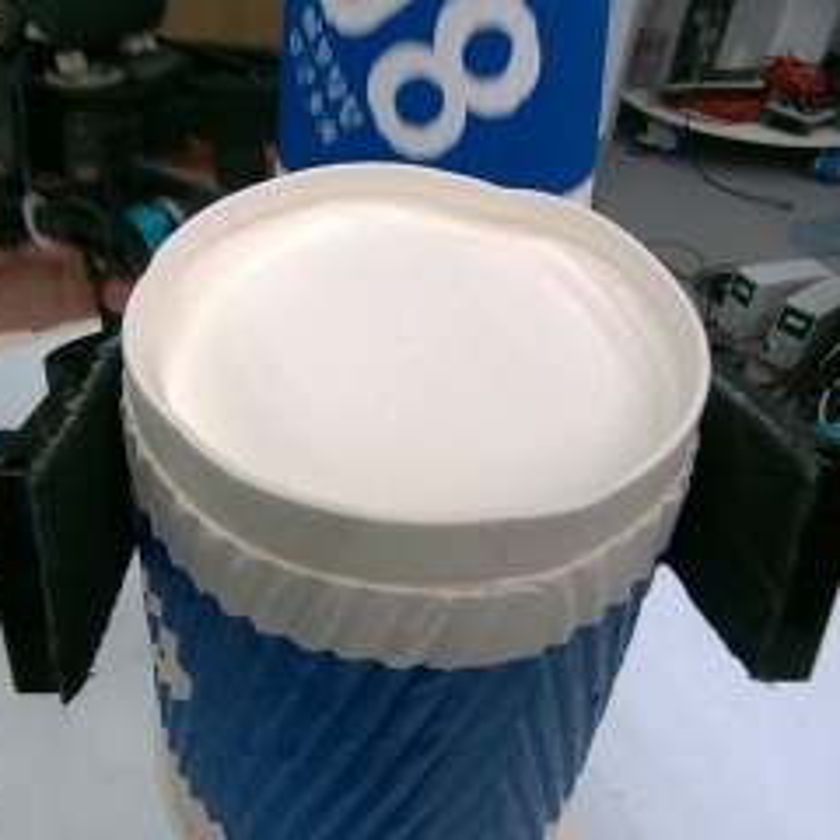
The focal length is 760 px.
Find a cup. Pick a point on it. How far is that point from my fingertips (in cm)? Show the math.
Where the fingertips would meet: at (385, 463), depth ≈ 11.2 cm
Cup: at (414, 344), depth ≈ 8.3 cm
Forward = object depth − fingertip depth = 8.3 − 11.2 = -2.9 cm
Right of the fingertips ≈ 0.1 cm
Down from the fingertips ≈ -1.5 cm
Total distance = √(forward² + right² + down²) = √((-2.9)² + 0.1² + (-1.5)²) = 3.3 cm
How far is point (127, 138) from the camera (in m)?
0.217
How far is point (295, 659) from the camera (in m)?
0.074
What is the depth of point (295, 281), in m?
0.089
